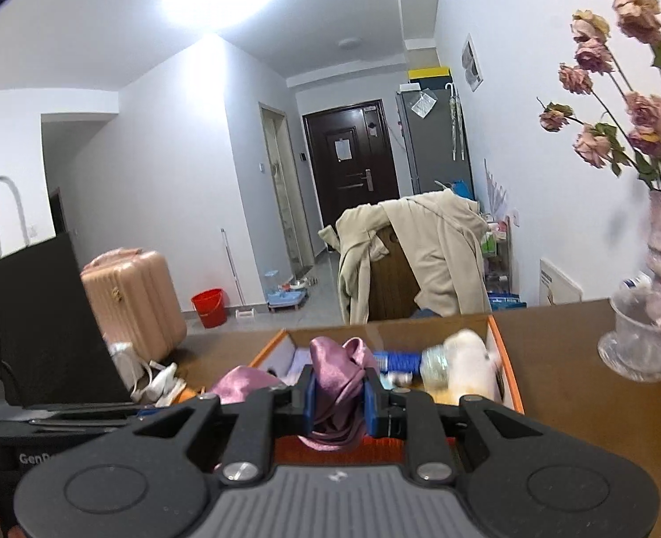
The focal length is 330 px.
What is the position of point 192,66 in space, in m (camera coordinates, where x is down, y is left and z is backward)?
(-1.935, 1.294, -2.483)

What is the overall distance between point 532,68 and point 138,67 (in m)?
3.385

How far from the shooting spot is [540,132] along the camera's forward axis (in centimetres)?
105.4

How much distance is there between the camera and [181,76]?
2.533m

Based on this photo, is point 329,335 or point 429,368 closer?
point 429,368

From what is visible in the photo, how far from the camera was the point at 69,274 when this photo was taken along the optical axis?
39.5 cm

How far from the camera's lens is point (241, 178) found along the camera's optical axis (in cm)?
279.4

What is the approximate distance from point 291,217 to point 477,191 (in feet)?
7.524

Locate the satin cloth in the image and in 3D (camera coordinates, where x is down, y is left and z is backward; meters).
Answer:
(338, 372), at (0.042, -0.003, -0.129)

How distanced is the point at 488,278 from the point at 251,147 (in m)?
2.459

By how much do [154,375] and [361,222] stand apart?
82.4cm

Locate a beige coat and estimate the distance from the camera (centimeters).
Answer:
(431,252), 107.0 centimeters

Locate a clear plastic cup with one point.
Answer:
[644, 336]

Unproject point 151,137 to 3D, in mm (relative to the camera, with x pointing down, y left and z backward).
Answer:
(-1348, 1780, -2760)

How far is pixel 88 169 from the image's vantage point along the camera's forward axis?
3.035 meters

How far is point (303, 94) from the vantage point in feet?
14.515

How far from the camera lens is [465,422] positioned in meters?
0.078

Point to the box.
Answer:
(509, 372)

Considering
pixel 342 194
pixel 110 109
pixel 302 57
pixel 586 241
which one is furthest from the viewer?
pixel 342 194

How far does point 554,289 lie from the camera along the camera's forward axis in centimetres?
113.8

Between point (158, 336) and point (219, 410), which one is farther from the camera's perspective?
point (158, 336)
